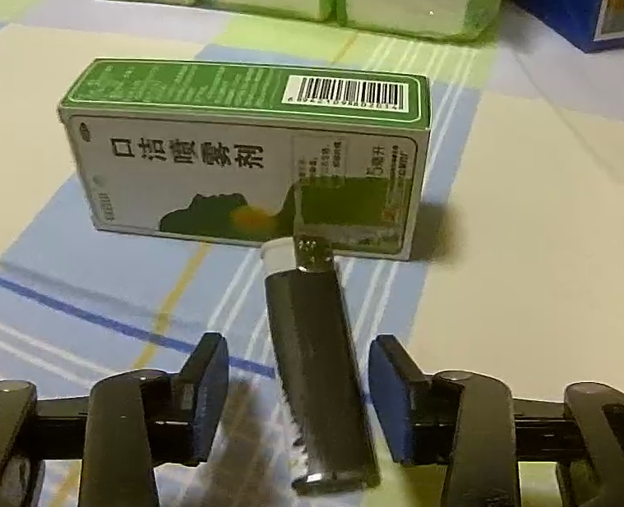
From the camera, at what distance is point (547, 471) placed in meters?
0.15

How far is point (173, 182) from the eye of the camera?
19.7 centimetres

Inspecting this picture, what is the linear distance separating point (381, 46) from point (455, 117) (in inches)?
2.87

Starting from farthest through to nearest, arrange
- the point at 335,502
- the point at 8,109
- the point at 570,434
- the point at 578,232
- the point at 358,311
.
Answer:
the point at 8,109
the point at 578,232
the point at 358,311
the point at 335,502
the point at 570,434

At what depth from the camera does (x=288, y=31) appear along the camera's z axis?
32.8 cm

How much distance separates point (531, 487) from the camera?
0.477 feet

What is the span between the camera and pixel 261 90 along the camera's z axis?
0.602 feet

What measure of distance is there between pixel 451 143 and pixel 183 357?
0.15 metres

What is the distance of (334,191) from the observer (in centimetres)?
19.2

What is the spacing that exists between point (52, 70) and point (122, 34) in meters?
0.05

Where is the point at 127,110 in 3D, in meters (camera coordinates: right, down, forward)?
(-0.057, -0.043, 0.180)

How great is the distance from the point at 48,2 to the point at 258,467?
34.6 cm

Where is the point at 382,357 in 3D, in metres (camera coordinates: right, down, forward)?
(0.015, 0.022, 0.128)

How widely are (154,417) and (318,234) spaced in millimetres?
118

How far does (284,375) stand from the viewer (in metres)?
0.17

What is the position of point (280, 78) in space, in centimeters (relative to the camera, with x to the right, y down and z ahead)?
(-1.0, -5.5, 18.8)

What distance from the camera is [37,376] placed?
0.18 m

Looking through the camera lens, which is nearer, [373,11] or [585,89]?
[585,89]

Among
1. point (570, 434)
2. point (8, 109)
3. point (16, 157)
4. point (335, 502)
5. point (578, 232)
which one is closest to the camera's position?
point (570, 434)

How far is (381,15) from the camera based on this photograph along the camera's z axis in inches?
12.57

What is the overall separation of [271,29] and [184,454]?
0.919 feet

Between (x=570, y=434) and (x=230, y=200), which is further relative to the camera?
(x=230, y=200)
